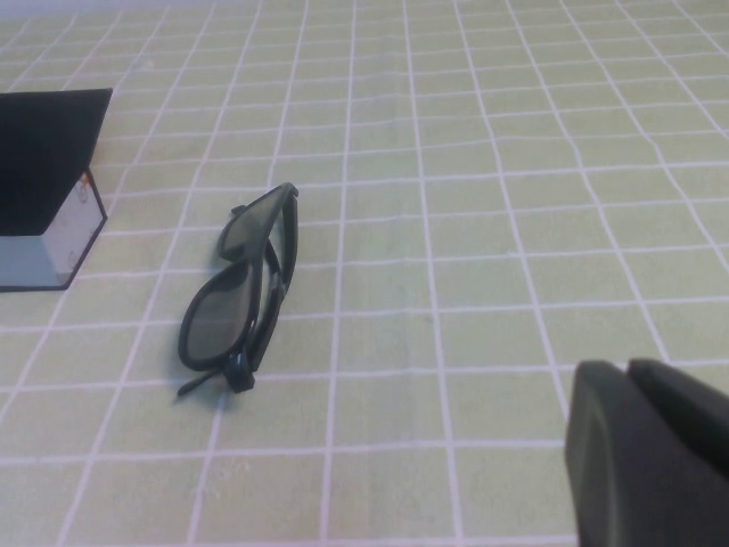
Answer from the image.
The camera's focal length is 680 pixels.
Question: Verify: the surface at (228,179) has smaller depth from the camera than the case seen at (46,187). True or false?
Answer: False.

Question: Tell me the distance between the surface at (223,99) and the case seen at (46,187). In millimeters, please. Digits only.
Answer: 195

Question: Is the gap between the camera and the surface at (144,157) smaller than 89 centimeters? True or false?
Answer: True.

